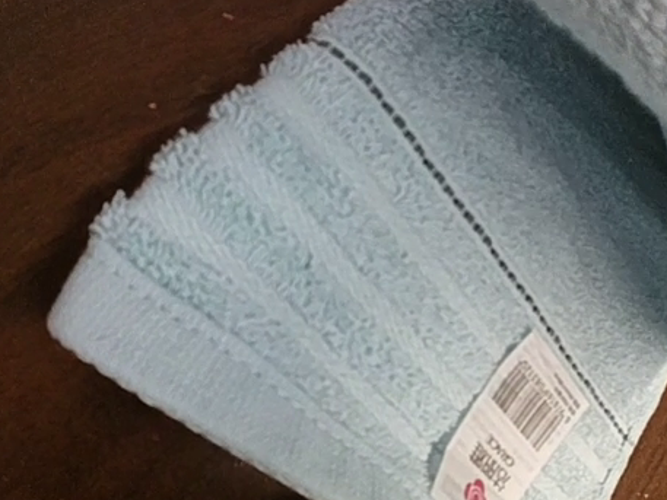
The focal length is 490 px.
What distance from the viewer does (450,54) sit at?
0.098m

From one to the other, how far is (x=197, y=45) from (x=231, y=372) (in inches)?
2.53

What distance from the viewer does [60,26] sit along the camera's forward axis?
0.080 meters

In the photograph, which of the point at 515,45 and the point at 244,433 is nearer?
the point at 244,433

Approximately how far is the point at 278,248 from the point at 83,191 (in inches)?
1.44

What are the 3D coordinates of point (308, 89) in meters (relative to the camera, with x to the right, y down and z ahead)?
(-0.005, -0.030, 0.087)

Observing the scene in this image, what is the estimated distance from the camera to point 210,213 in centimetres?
7.7

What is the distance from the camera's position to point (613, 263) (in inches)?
4.24

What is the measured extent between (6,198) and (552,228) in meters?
0.110

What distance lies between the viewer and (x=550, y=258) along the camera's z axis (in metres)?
0.102

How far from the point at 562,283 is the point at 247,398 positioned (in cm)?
7.4

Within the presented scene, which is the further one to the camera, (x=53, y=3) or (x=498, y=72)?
(x=498, y=72)

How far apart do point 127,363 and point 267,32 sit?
2.86 inches

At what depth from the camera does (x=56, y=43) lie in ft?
0.262

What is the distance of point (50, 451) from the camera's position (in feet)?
0.230

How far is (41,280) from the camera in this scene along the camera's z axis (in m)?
0.074

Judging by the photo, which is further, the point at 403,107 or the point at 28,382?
the point at 403,107

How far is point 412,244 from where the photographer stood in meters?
0.089

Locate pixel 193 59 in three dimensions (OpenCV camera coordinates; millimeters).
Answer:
(-28, -38, 91)

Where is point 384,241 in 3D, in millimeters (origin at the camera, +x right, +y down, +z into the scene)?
(9, -2, 88)
